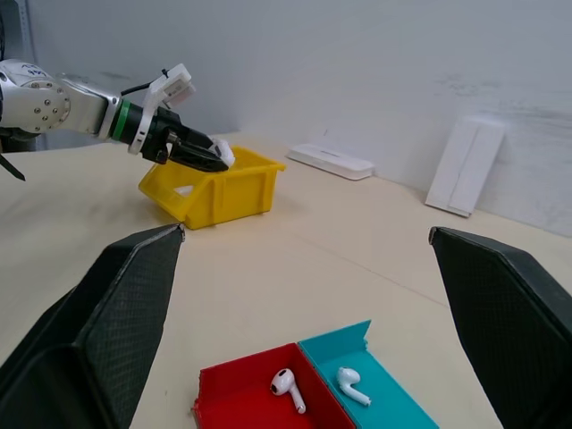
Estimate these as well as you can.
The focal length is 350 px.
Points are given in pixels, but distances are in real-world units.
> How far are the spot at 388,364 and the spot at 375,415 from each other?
0.05 m
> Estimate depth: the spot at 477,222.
0.66 m
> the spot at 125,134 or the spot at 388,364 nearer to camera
the spot at 388,364
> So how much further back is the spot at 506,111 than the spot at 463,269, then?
0.57 m
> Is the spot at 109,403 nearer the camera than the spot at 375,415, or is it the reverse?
the spot at 109,403
